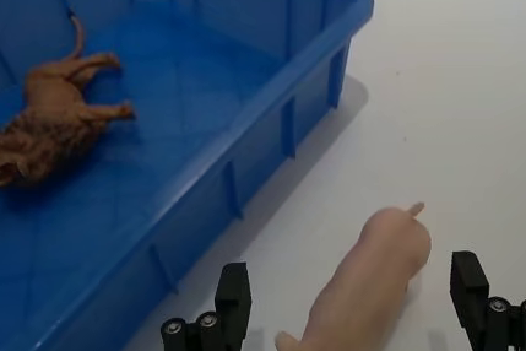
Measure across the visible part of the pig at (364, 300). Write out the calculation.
Real span ≈ 3.1 cm
Opposite edges: (333, 275), (394, 324)
Span in the image = √((394 - 333)² + (324 - 275)²) = 78 px
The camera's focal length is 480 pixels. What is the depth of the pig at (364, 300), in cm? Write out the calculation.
Depth = focal length × real span / span in the image = 480 × 3.1 / 78 = 19.1 cm
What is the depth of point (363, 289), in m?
0.179
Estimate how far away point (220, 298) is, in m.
0.155
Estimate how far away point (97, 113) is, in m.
0.238
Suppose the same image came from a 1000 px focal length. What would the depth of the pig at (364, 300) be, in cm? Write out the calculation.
Depth = focal length × real span / span in the image = 1000 × 3.1 / 78 = 39.7 cm
